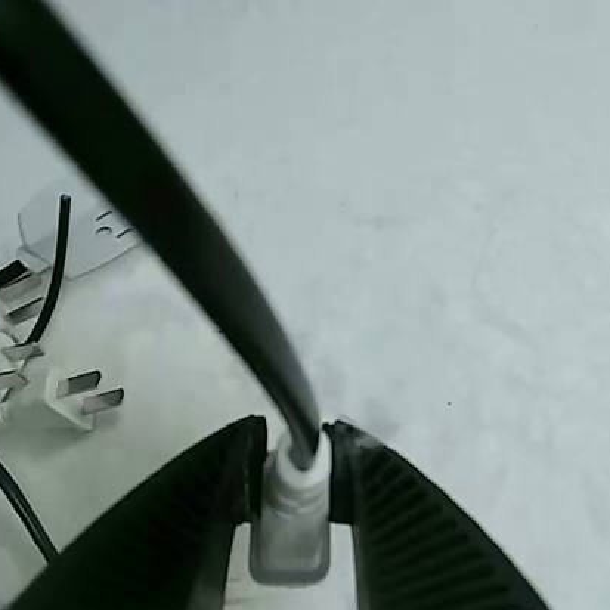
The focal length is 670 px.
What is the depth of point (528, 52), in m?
0.256
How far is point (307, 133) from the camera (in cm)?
26.0
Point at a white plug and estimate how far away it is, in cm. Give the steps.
Pixel: (55, 399)
Edge pixels: (45, 368), (46, 427)
Apparent size = √((46 - 45)² + (427 - 368)²) = 59 px
Real size ≈ 2.0 cm
Distance from the camera = focal length · real size / apparent size = 670 · 2.0 / 59 = 22.7 cm
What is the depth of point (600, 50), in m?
0.250
